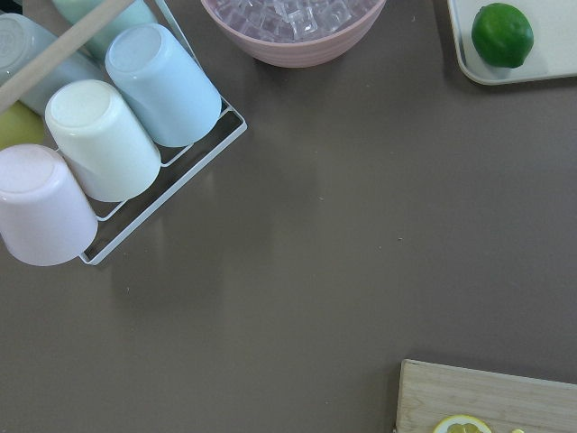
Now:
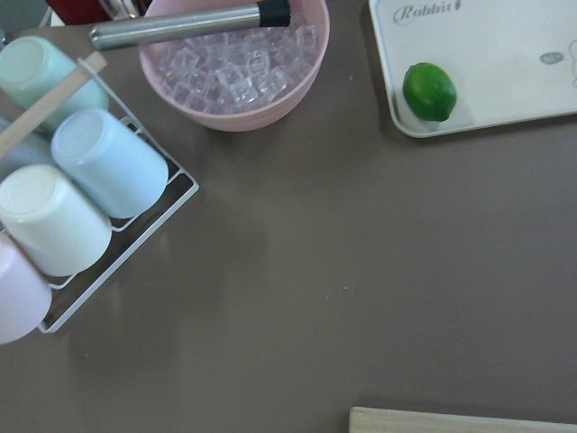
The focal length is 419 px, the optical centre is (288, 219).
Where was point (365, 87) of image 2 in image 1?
[429, 29]
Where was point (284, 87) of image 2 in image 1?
[349, 17]
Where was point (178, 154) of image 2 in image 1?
[227, 92]
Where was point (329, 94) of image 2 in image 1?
[390, 34]
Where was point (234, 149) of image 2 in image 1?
[286, 89]
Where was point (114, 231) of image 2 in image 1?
[161, 164]
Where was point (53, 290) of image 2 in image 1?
[98, 221]
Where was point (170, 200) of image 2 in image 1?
[217, 139]
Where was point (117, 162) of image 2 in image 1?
[173, 81]
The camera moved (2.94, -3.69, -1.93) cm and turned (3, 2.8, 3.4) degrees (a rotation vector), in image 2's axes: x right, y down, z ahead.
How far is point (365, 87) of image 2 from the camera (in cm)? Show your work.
In image 1: (429, 29)
Lens distortion: small
Without the rotation = (429, 29) rotated by (-3, -2.8, -3.4) degrees = (393, 50)
Disparity in y = 50 − 87 = -37 px
Pixels from centre = 50 − 219 = -169 px
Depth = (focal length × move down − pixels from centre × move ahead) / disparity = (419 × (-3.69) − (-169) × (-1.93)) / (-37) = (-1546.11 − 326.17) / (-37) = -1872.28 / (-37) = 50.6 cm
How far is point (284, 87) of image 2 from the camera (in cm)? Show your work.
In image 1: (349, 17)
Lens distortion: small
Without the rotation = (349, 17) rotated by (-3, -2.8, -3.4) degrees = (316, 42)
Disparity in y = 42 − 87 = -45 px
Pixels from centre = 42 − 219 = -177 px
Depth = (focal length × move down − pixels from centre × move ahead) / disparity = (419 × (-3.69) − (-177) × (-1.93)) / (-45) = (-1546.11 − 341.61) / (-45) = -1887.72 / (-45) = 41.9 cm
